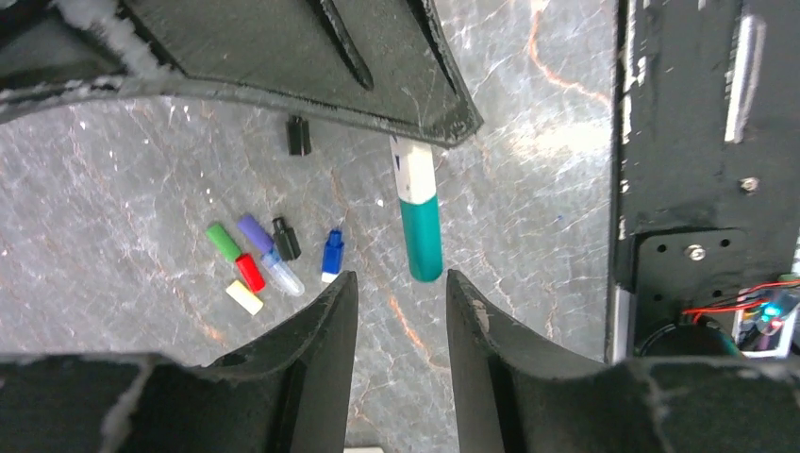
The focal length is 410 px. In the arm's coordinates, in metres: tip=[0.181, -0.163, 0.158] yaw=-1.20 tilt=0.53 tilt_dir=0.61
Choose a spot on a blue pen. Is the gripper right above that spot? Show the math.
Blue pen: pixel (412, 155)
Spot straight below the gripper: (432, 177)
Offset right in the picture ≈ 0.005 m (measured in the arm's xy plane; from this camera angle, the point appears left of the landing spot)
Offset up in the picture ≈ 0.047 m
Picture right, in the arm's axes = (cos(yaw), sin(yaw)) = (cos(-1.20), sin(-1.20)) = (0.362, -0.932)
Picture up, in the arm's axes = (-sin(yaw), cos(yaw)) = (0.932, 0.362)
Move = offset right × picture right + offset up × picture up = 0.005 × (0.362, -0.932) + 0.047 × (0.932, 0.362) = (0.046, 0.012) m
Goal = tip + move = (0.181, -0.163) + (0.046, 0.012) = (0.227, -0.151) m
Length of the move = √(0.046² + 0.012²) = 0.048 m
Lined up (within 0.02 m)? 0.048 ≥ 0.02, so no
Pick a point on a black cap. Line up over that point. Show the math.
Black cap: pixel (284, 236)
Spot straight below the gripper: (432, 177)
Offset right in the picture ≈ -0.110 m
Offset up in the picture ≈ -0.044 m
Picture right, in the arm's axes = (cos(yaw), sin(yaw)) = (cos(-1.20), sin(-1.20)) = (0.362, -0.932)
Picture up, in the arm's axes = (-sin(yaw), cos(yaw)) = (0.932, 0.362)
Move = offset right × picture right + offset up × picture up = -0.110 × (0.362, -0.932) + (-0.044) × (0.932, 0.362) = (-0.081, 0.087) m
Goal = tip + move = (0.181, -0.163) + (-0.081, 0.087) = (0.100, -0.076) m
Length of the move = √((-0.081)² + 0.087²) = 0.119 m
Lined up to begin with (within 0.02 m)? 0.119 ≥ 0.02, so no
